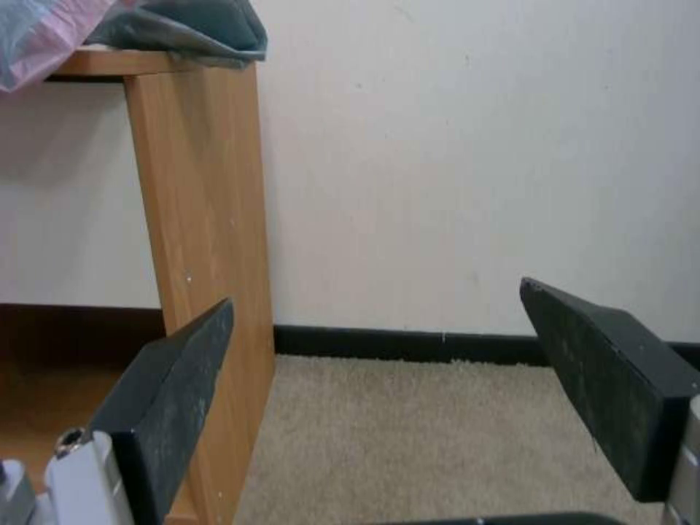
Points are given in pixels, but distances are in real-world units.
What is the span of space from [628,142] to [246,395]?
72.8cm

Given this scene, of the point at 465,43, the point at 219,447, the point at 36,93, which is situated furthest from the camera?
the point at 465,43

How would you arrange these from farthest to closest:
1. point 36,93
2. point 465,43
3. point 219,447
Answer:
point 465,43 > point 219,447 > point 36,93

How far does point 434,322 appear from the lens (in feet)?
2.494

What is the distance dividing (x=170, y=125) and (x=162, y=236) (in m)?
0.076

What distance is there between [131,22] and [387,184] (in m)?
0.450

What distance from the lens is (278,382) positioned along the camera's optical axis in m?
0.699

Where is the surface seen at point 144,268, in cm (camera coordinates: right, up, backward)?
(-19.5, -0.2, -33.3)

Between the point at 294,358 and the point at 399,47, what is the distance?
49.5 centimetres

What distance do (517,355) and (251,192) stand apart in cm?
61.3

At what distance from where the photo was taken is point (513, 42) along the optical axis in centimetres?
57.7

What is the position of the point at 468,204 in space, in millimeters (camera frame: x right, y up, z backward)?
(221, 86, -669)

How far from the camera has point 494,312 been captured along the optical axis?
0.747 meters

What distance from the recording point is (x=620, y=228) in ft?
2.224

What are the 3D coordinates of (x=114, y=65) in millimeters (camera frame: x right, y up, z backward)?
(-175, 111, -260)

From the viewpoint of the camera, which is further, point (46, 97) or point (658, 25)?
point (658, 25)

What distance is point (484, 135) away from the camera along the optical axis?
626mm

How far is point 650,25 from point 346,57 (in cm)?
48.9

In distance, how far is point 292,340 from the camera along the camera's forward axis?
2.493 ft

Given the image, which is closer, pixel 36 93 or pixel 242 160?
pixel 36 93

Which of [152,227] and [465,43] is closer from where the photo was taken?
[152,227]

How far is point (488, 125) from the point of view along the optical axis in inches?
24.45

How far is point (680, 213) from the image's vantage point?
0.665 metres
